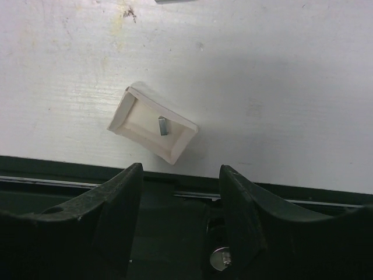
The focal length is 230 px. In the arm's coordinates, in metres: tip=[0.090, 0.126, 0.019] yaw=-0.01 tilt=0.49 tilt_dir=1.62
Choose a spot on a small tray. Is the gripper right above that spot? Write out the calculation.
Small tray: pixel (123, 114)
Where the gripper would land: (181, 154)
Offset right in the picture ≈ -0.040 m
Offset up in the picture ≈ 0.030 m
Picture right, in the arm's axes = (cos(yaw), sin(yaw)) = (cos(-0.01), sin(-0.01)) = (1.000, -0.010)
Picture up, in the arm's axes = (-sin(yaw), cos(yaw)) = (0.010, 1.000)
Move = offset right × picture right + offset up × picture up = -0.040 × (1.000, -0.010) + 0.030 × (0.010, 1.000) = (-0.040, 0.030) m
Target = tip + move = (0.090, 0.126) + (-0.040, 0.030) = (0.050, 0.156) m
Length of the move = √((-0.040)² + 0.030²) = 0.050 m
Lined up (within 0.02 m)? 0.050 ≥ 0.02, so no
